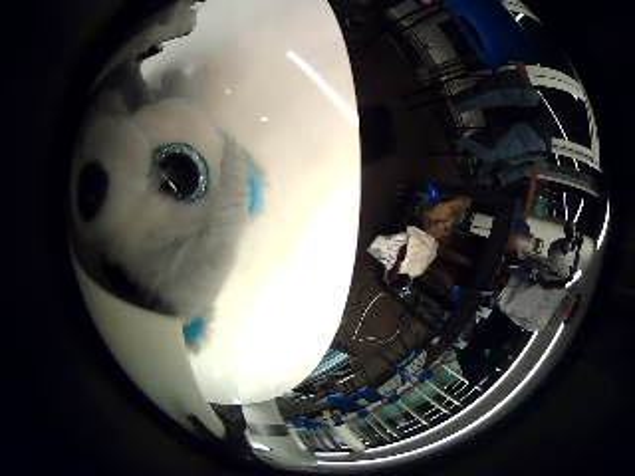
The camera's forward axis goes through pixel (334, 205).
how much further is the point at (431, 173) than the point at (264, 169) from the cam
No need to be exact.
1249 millimetres
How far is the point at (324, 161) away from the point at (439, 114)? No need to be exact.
1934 millimetres
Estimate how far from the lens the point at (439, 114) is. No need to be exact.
1285 millimetres
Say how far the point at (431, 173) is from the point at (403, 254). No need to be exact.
934 millimetres
